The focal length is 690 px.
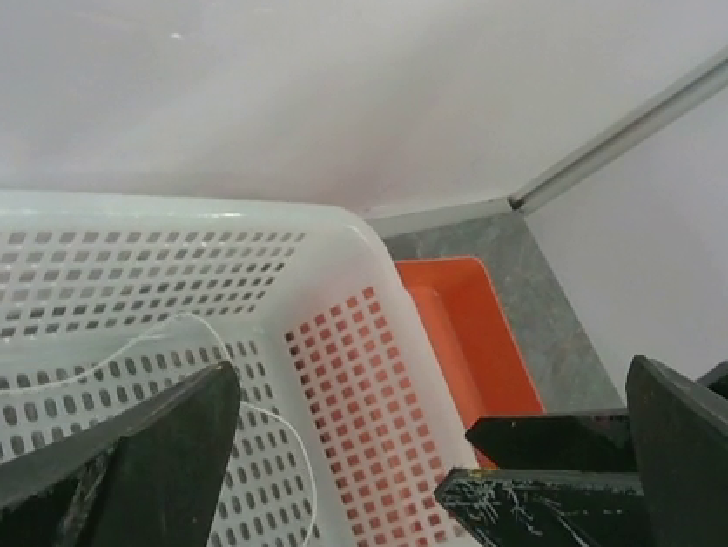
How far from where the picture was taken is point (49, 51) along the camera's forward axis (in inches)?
10.11

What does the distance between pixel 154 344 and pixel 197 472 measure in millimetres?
312

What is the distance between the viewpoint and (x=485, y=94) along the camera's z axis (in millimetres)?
481

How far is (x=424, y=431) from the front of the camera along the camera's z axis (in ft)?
1.36

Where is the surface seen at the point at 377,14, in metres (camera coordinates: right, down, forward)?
(0.007, -0.122, 0.327)

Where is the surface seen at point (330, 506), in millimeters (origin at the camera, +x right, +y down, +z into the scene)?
(-21, 151, 442)

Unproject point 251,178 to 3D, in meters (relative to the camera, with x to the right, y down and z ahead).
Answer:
(-0.069, -0.059, 0.436)

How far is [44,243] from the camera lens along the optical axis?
1.063ft

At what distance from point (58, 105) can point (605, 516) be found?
0.843 feet

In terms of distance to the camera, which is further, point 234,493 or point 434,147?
point 434,147

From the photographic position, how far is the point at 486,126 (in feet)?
1.80

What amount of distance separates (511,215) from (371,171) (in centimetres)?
30.7

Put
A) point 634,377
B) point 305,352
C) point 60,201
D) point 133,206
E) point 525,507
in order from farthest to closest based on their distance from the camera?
point 305,352, point 133,206, point 60,201, point 525,507, point 634,377

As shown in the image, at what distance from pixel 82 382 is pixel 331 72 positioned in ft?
0.71

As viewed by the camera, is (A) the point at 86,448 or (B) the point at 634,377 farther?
(B) the point at 634,377

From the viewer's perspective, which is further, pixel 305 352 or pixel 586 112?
pixel 586 112

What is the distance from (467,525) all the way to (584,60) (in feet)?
1.31

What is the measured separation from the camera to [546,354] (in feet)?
2.30

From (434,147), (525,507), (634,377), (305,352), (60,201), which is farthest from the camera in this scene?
(434,147)

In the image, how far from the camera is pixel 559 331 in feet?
2.43

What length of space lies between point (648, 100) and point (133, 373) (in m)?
0.58

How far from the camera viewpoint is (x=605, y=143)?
0.75 metres

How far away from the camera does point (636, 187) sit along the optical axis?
75.2 centimetres
